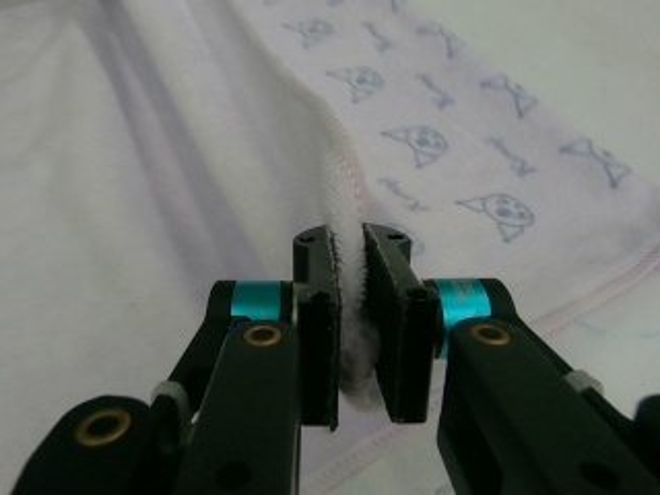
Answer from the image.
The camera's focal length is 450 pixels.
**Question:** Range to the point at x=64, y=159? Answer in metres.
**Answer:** About 0.225 m from the camera.

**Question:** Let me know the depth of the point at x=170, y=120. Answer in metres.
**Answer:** Approximately 0.231 m.

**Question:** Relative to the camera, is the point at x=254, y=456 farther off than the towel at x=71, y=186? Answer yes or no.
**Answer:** No.

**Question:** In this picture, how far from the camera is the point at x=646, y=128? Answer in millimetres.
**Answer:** Its depth is about 221 mm.

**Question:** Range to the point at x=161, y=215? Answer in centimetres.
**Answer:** 20.3 cm from the camera.

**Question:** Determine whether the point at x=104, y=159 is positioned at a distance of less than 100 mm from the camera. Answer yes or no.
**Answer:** No.

